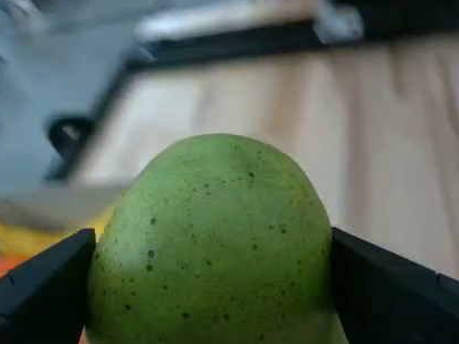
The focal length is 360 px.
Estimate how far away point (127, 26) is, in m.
3.008
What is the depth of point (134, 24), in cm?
299.0
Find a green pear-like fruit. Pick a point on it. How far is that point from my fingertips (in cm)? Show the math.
Where the fingertips would meet: at (211, 242), depth ≈ 11.0 cm
Green pear-like fruit: at (211, 307), depth ≈ 7.6 cm
Forward = object depth - fingertip depth = 7.6 - 11.0 = -3.4 cm
Right of the fingertips ≈ -0.3 cm
Down from the fingertips ≈ 0.8 cm
Distance = √(forward² + right² + down²) = √((-3.4)² + (-0.3)² + 0.8²) = 3.5 cm
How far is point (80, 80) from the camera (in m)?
2.649
